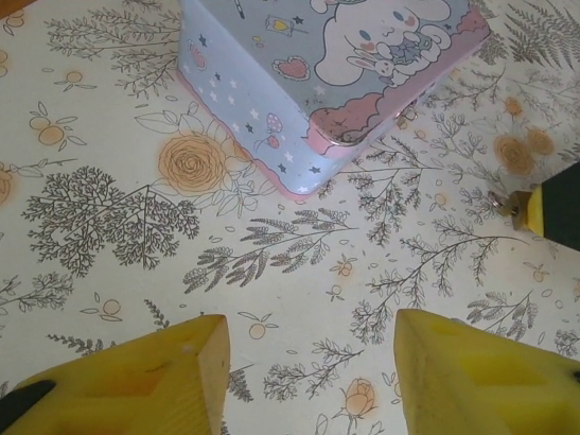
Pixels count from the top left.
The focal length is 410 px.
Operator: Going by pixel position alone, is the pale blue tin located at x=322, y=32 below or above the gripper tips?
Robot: above
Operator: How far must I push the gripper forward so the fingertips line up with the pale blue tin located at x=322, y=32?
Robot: 17 centimeters
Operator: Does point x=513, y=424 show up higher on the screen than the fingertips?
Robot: no
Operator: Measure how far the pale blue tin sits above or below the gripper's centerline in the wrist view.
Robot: up 5 centimeters
